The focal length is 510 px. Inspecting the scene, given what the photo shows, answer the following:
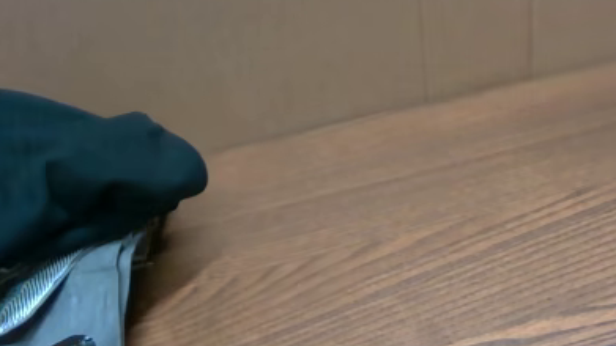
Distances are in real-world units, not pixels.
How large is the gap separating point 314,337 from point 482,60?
17.32 inches

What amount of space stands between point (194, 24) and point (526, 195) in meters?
0.376

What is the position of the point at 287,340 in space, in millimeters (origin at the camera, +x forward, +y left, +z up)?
(331, 13, -109)

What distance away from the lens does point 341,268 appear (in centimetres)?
38.4

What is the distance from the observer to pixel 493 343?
295mm

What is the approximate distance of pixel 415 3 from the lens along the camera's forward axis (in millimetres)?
580

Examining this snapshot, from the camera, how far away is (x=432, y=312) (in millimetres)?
326

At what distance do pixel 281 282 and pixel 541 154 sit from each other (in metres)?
0.276

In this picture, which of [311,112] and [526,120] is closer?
[526,120]

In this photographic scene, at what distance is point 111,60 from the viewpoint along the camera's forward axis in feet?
1.832

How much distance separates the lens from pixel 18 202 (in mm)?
297

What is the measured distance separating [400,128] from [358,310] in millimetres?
289

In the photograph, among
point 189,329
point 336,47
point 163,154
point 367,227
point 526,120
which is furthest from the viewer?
point 336,47

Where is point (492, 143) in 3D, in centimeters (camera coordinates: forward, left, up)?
(50.8, -18.8, 3.0)

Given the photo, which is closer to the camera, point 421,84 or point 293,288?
point 293,288

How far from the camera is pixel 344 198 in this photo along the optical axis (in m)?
0.470

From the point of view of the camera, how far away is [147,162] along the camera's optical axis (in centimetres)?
36.6

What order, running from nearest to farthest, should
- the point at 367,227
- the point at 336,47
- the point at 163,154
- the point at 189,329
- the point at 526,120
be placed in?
the point at 189,329, the point at 163,154, the point at 367,227, the point at 526,120, the point at 336,47

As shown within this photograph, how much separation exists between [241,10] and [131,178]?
0.281 metres

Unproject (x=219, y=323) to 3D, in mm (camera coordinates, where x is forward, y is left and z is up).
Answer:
(358, 60, -104)

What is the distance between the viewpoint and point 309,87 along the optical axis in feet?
1.985

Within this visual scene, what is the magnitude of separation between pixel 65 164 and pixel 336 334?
7.73 inches

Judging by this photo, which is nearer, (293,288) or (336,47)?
(293,288)
